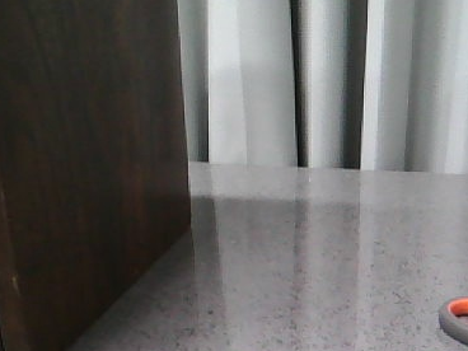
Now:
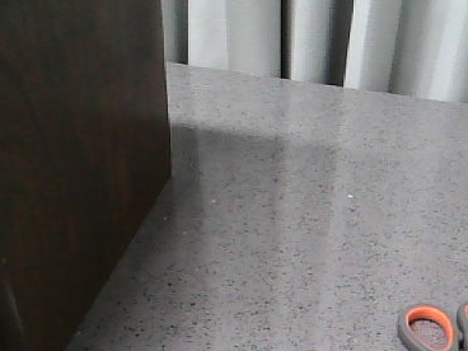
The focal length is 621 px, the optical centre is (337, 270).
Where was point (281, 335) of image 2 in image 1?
[310, 332]
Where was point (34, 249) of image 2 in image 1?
[39, 206]
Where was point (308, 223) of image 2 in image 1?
[332, 253]
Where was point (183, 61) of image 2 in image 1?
[204, 160]
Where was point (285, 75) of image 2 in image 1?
[302, 165]
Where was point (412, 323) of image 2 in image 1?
[456, 315]
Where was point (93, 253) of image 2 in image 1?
[104, 255]
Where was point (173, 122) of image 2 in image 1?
[193, 194]
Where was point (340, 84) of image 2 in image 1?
[356, 168]
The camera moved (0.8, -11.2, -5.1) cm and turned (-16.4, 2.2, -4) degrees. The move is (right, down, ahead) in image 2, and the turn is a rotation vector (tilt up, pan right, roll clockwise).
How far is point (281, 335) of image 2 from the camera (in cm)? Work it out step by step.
Match in image 1: (310, 332)
Lens distortion: small
Without the rotation = (310, 332) rotated by (16.4, -2.2, 4) degrees = (287, 150)
Parallax in y = 150 - 335 = -185 px
Pixels from centre = 150 - 270 = -120 px
Depth = (focal length * move down - pixels from centre * move ahead) / parallax = (621 * (-11.2) - (-120) * (-5.1)) / (-185) = (-6955.2 - 612) / (-185) = -7567.2 / (-185) = 40.9 cm
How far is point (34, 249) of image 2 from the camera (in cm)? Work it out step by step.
Match in image 1: (39, 206)
Lens distortion: small
Without the rotation = (39, 206) rotated by (16.4, -2.2, 4) degrees = (-4, -12)
Parallax in y = -12 - 249 = -261 px
Pixels from centre = -12 - 270 = -282 px
Depth = (focal length * move down - pixels from centre * move ahead) / parallax = (621 * (-11.2) - (-282) * (-5.1)) / (-261) = (-6955.2 - 1438.2) / (-261) = -8393.4 / (-261) = 32.2 cm
